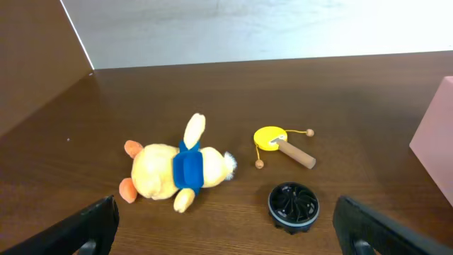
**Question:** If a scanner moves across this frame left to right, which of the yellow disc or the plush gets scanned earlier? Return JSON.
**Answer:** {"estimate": "the plush"}

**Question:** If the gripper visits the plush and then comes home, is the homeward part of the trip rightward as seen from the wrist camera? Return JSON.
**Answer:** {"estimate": "yes"}

